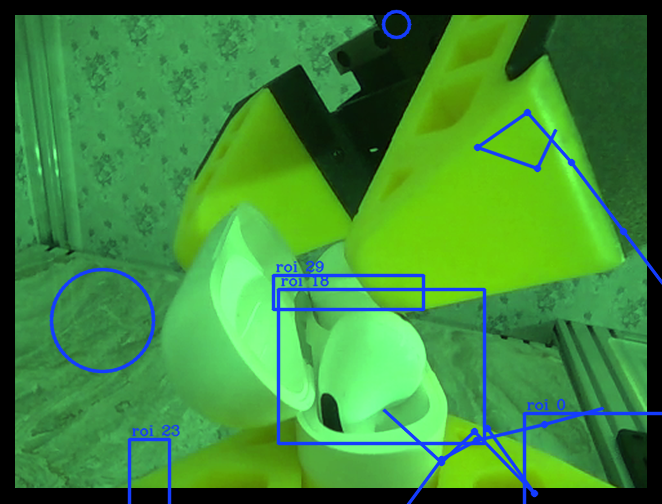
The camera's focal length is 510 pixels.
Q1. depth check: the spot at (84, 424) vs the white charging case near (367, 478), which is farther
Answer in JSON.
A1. {"result": "spot at (84, 424)"}

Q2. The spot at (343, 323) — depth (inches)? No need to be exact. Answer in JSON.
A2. {"result_in": 3}

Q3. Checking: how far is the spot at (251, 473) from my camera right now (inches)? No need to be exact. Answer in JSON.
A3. {"result_in": 3}

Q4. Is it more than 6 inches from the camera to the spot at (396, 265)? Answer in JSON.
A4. {"result": false}

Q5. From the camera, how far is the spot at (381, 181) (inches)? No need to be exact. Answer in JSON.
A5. {"result_in": 3}

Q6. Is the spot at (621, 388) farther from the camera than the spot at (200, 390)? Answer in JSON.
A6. {"result": true}

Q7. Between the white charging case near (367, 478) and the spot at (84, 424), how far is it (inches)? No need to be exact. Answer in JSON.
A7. {"result_in": 17}

